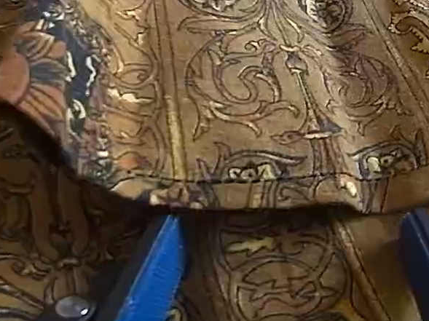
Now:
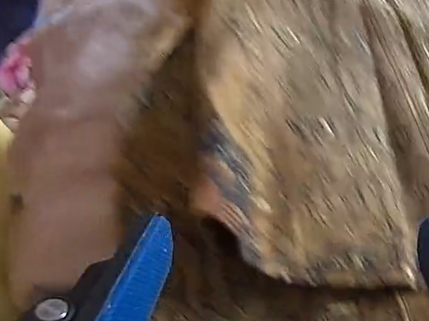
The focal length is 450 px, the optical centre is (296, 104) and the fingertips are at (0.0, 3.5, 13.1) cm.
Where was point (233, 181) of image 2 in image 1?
[65, 60]
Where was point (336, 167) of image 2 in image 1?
[238, 41]
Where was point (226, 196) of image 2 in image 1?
[44, 79]
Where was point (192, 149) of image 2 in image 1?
[17, 24]
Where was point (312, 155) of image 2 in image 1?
[204, 28]
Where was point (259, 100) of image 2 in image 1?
out of view
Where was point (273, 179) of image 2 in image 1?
[144, 62]
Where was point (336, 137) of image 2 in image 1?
[241, 5]
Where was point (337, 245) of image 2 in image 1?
[235, 149]
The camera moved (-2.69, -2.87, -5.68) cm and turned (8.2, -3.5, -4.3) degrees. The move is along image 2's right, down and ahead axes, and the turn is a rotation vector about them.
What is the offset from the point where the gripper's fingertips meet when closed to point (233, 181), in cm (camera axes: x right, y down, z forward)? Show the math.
In image 1: (65, 60)
Lens distortion: too large to triangulate
Depth ≈ 17.7 cm
Right of the camera = (x - centre x) * depth / focal length = (233 - 296) * 17.7 / 450 = -2.5 cm
Down from the camera = (y - centre y) * depth / focal length = (181 - 104) * 17.7 / 450 = 3.0 cm
From the fingertips = (right, down, depth) - fingertips = (-2.5, 3.0, 17.7) - (0.0, 3.5, 13.1) = (-2.5, -0.5, 4.6) cm
If I closed now, would that point be between the fingertips? no
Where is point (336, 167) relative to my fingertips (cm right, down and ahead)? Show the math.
In image 1: (238, 41)
Lens distortion: small
Corrected for the turn = (238, 41) rotated by (-8.2, 3.5, 4.3) degrees = (269, 103)
Parallax in x = 269 - 336 = -67 px
Pixels from centre = 269 - 296 = -27 px
Depth = (focal length * move right - pixels from centre * move ahead) / parallax = (450 * (-2.69) - (-27) * (-5.68)) / (-67) = (-1210.5 - 153.36) / (-67) = -1363.86 / (-67) = 20.4 cm
Right of the camera = (x - centre x) * depth / focal length = (336 - 296) * 20.4 / 450 = 1.8 cm
Down from the camera = (y - centre y) * depth / focal length = (167 - 104) * 20.4 / 450 = 2.9 cm
From the fingertips = (right, down, depth) - fingertips = (1.8, 2.9, 20.4) - (0.0, 3.5, 13.1) = (1.8, -0.6, 7.3) cm
If I closed now, would that point be between the fingertips? no
